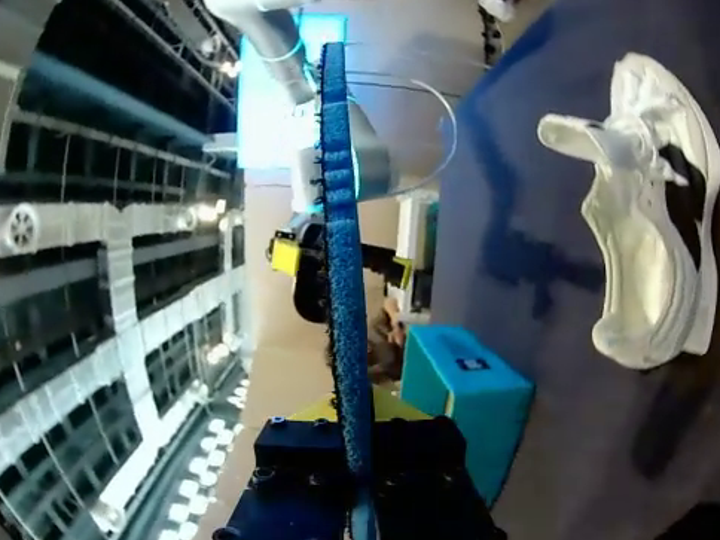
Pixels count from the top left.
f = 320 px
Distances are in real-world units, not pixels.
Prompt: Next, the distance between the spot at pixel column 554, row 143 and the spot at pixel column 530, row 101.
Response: 36 centimeters

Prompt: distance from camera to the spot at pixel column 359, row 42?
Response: 190 centimeters

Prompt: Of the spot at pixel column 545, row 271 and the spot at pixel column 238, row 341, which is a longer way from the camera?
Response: The spot at pixel column 238, row 341

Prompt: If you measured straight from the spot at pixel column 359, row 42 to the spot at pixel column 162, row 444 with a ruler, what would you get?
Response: 684 centimeters

